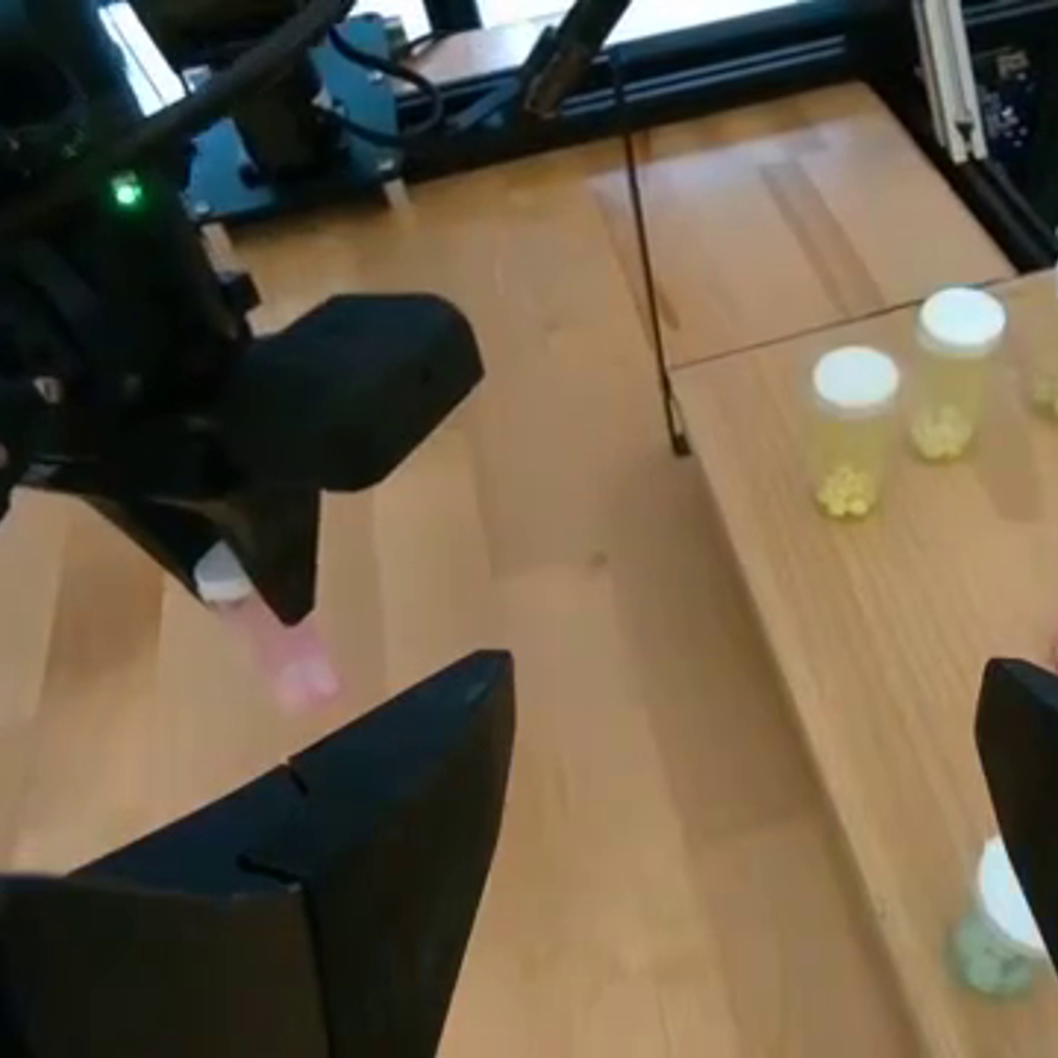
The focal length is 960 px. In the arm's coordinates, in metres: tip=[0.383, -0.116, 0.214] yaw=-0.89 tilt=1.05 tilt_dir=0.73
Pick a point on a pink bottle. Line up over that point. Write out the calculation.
Pink bottle: pixel (292, 653)
Going straight down, the gripper lands: below the picture
Error right in the picture ≈ -0.158 m
Error up in the picture ≈ 0.131 m
Picture right, in the arm's axes = (cos(yaw), sin(yaw)) = (cos(-0.89), sin(-0.89)) = (0.629, -0.777)
Picture up, in the arm's axes = (-sin(yaw), cos(yaw)) = (0.777, 0.629)
Move = error right × picture right + error up × picture up = -0.158 × (0.629, -0.777) + 0.131 × (0.777, 0.629) = (0.002, 0.205) m
Goal = tip + move = (0.383, -0.116) + (0.002, 0.205) = (0.385, 0.089) m
Length of the move = √(0.002² + 0.205²) = 0.205 m
Lined up to begin with (within 0.02 m)? 0.205 ≥ 0.02, so no
